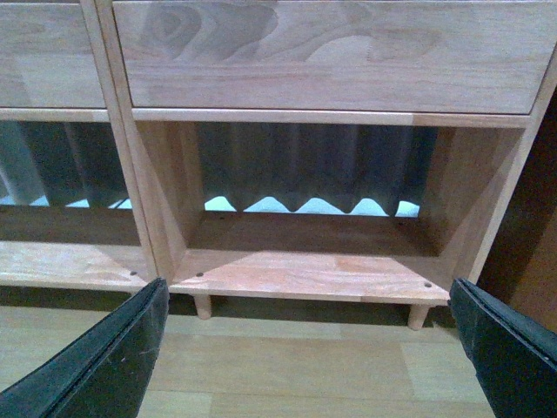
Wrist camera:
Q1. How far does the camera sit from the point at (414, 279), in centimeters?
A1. 70.7 cm

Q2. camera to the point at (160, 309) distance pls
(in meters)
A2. 0.095 m

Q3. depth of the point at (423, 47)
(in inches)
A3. 16.0 in

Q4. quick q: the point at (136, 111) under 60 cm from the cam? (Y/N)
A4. Y

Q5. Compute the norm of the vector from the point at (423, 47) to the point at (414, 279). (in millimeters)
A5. 460 mm

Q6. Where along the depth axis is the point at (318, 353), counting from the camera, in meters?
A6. 0.701 m

